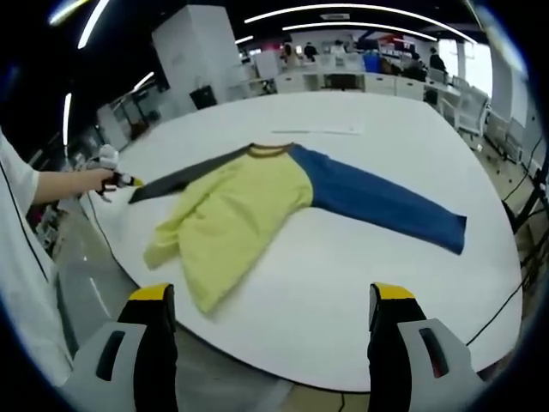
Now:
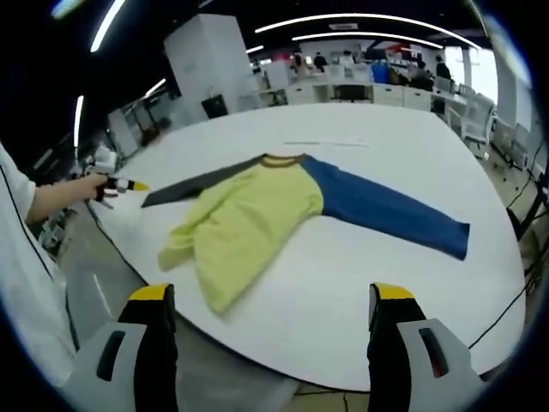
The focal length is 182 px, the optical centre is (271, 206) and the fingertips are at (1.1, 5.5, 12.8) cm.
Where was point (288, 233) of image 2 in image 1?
[277, 226]
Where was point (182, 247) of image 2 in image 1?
[168, 244]
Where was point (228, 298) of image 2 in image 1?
[215, 297]
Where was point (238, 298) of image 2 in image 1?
[225, 297]
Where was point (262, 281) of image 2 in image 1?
[249, 278]
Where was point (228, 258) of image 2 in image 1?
[214, 255]
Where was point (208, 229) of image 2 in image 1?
[193, 224]
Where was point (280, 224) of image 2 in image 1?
[267, 217]
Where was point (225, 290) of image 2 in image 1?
[211, 289]
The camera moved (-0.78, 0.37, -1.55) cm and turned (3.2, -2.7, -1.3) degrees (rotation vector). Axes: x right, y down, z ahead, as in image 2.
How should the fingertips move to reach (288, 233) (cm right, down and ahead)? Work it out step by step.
In image 1: (277, 226)
Lens distortion: small
With the camera's turn undone = (277, 226) rotated by (-3.2, 2.7, 1.3) degrees = (285, 237)
Disparity in y = 237 − 233 = 4 px, too small to triangulate
Depth by eye ≈ 30.1 cm
Right of the camera = (x − centre x) × depth / focal length = (288 − 271) × 30.1 / 182 = 2.8 cm
Down from the camera = (y − centre y) × depth / focal length = (233 − 206) × 30.1 / 182 = 4.5 cm
Offset = (right, down, depth) − fingertips = (2.8, 4.5, 30.1) − (1.1, 5.5, 12.8) = (1.7, -1.0, 17.3) cm
Between the fingers? no
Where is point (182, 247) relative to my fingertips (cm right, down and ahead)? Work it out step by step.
In image 1: (168, 244)
Lens distortion: too large to triangulate
Depth by eye ≈ 31.5 cm
Right of the camera ≈ -17.2 cm
Down from the camera ≈ 8.0 cm
Offset = (right, down, depth) − fingertips = (-17.2, 8.0, 31.5) − (1.1, 5.5, 12.8) = (-18.3, 2.5, 18.7) cm
Between the fingers? no
